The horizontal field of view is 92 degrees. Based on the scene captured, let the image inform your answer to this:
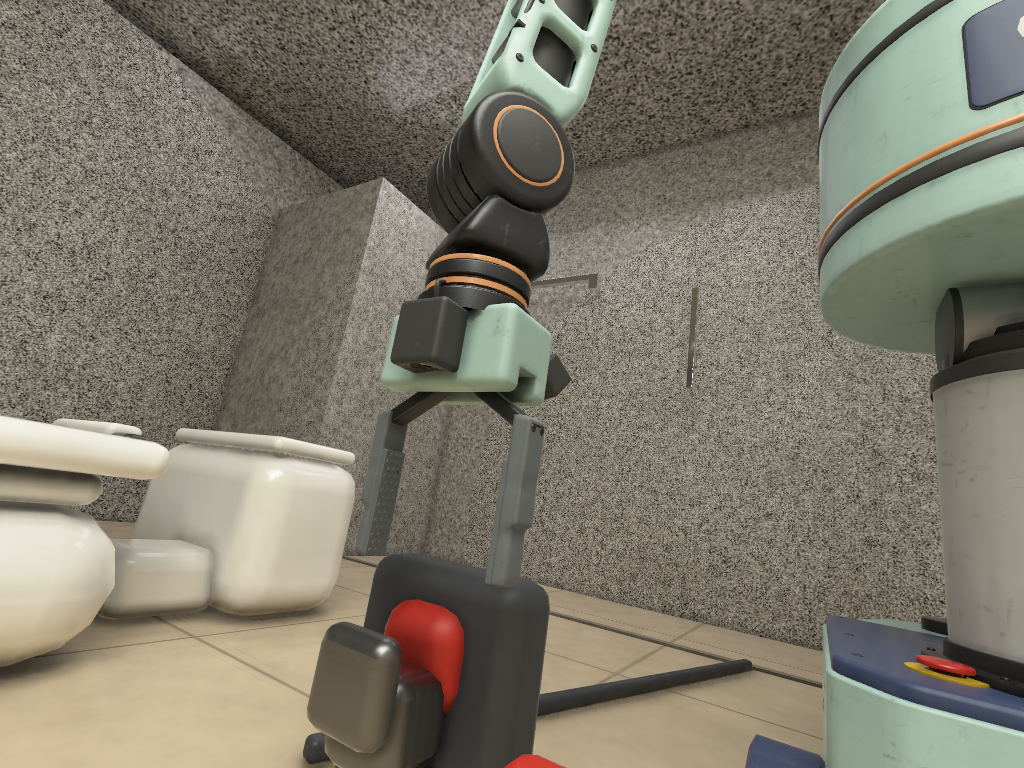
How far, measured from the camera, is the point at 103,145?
7.159ft

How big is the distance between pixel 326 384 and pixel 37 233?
1265mm

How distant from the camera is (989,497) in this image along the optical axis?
15.14 inches

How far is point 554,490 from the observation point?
239.2 centimetres

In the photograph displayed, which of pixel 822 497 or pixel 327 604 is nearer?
pixel 327 604

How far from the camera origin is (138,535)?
4.092ft

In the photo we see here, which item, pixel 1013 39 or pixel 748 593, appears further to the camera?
pixel 748 593

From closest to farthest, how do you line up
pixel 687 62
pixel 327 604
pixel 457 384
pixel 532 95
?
pixel 457 384 → pixel 532 95 → pixel 327 604 → pixel 687 62

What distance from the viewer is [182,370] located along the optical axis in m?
2.450

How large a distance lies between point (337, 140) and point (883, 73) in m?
3.097

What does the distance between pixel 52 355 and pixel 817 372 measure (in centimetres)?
310.7

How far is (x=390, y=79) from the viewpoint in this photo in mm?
2465

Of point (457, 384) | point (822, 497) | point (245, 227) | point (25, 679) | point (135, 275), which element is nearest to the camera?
point (457, 384)

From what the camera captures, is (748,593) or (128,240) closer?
(748,593)

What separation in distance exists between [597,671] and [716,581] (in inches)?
41.77

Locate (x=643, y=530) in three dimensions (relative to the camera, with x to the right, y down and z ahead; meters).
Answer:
(0.566, 0.631, 2.128)

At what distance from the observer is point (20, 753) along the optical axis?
1.643 feet

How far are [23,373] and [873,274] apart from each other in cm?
272.3

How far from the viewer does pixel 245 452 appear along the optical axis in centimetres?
118.3

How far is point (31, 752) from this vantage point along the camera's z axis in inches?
19.88

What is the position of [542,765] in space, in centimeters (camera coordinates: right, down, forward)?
(1.3, 16.3, 21.1)

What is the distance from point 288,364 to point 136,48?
5.260 feet

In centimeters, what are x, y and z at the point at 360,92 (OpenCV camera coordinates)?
(-78.9, -151.9, 257.5)
